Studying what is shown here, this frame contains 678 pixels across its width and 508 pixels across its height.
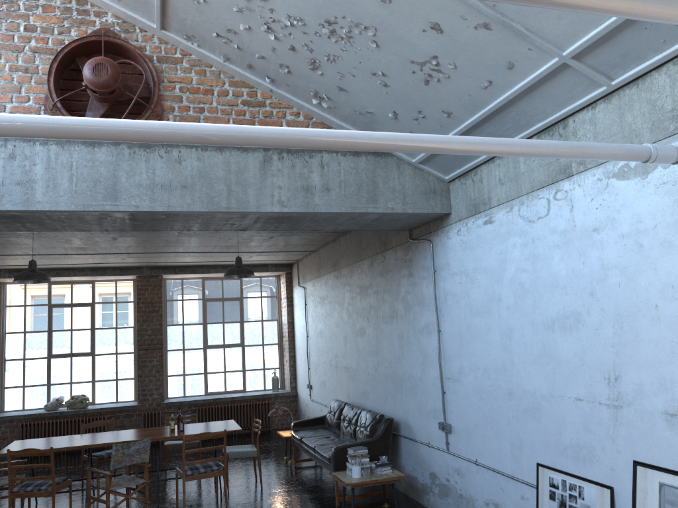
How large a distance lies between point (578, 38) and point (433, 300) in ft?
12.2

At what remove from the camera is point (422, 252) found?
7225mm

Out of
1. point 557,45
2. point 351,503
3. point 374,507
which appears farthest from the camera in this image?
point 374,507

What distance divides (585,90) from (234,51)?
127 inches

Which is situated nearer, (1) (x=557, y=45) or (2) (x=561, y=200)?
(1) (x=557, y=45)

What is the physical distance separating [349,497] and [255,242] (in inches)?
194

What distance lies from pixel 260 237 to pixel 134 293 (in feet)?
17.4

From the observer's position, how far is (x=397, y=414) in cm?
806

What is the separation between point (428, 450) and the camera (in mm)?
7129

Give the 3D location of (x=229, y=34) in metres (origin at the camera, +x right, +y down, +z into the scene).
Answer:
(-1.01, -2.02, 5.40)

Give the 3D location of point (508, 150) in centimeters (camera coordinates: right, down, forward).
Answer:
(87, -53, 302)

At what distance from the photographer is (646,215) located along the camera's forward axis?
12.8ft

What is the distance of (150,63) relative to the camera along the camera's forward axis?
5.79 metres

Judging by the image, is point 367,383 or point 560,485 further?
point 367,383

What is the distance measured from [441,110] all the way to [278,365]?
35.0 ft

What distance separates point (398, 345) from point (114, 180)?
14.0 feet

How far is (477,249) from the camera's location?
597cm

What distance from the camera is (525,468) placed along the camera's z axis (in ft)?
17.2

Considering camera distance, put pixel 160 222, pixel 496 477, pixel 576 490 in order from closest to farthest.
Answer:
pixel 576 490, pixel 496 477, pixel 160 222

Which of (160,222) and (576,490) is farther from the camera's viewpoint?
(160,222)

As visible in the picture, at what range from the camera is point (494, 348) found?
568 cm

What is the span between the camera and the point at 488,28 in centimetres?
405

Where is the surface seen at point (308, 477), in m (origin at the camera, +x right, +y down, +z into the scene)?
(-0.47, 3.43, 8.97)
